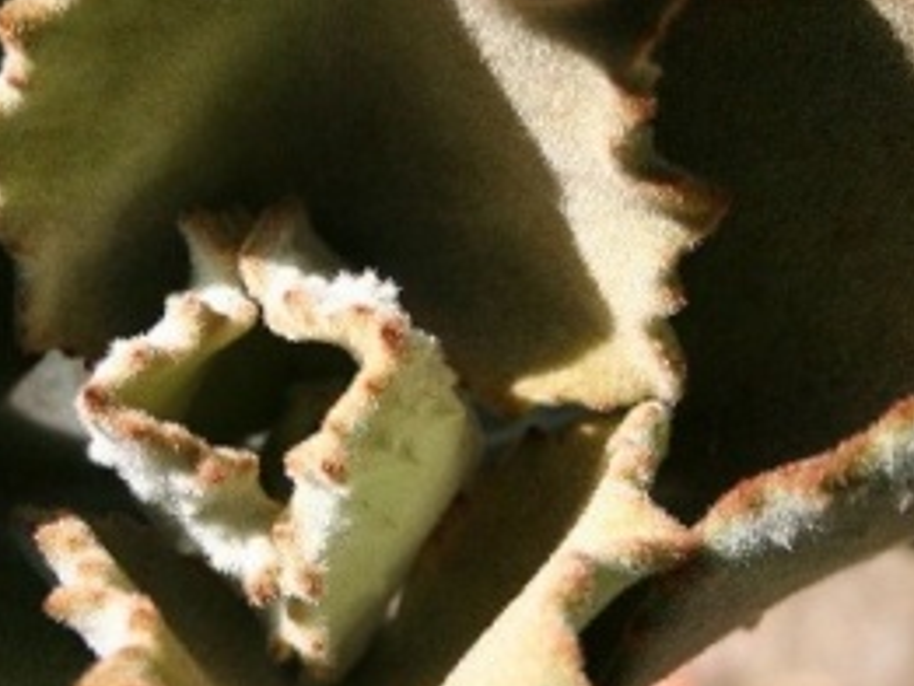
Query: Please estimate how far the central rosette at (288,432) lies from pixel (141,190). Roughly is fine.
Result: 0.03 m.
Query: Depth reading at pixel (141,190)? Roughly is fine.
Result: 0.39 m.
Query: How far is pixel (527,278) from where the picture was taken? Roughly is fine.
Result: 0.39 m.
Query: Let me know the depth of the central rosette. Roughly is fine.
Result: 0.40 m.
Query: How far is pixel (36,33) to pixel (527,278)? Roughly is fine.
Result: 0.06 m.
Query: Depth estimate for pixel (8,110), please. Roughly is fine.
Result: 0.37 m.
